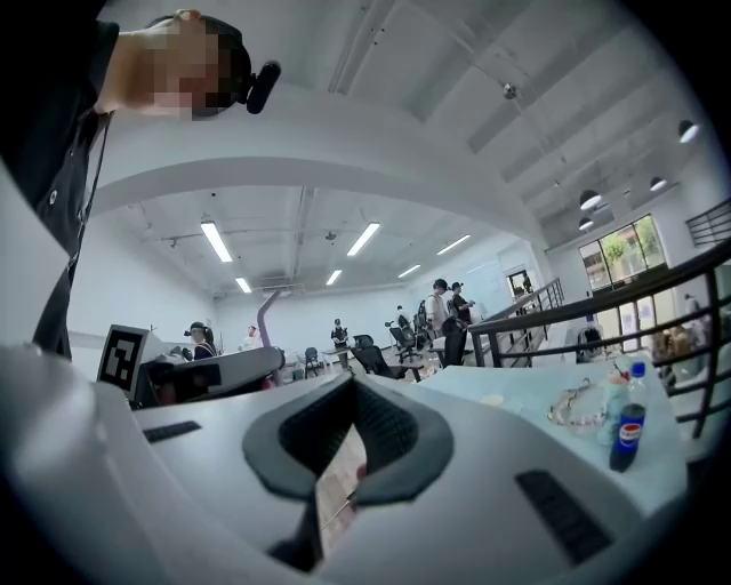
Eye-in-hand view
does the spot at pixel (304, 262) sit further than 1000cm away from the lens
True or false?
False
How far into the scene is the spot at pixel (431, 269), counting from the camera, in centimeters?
595.6cm
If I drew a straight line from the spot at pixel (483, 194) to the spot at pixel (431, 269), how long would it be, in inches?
168.7in
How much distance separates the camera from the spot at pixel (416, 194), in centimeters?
130.1cm
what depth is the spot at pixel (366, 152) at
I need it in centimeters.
103.2cm
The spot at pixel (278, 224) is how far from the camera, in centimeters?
311.8cm
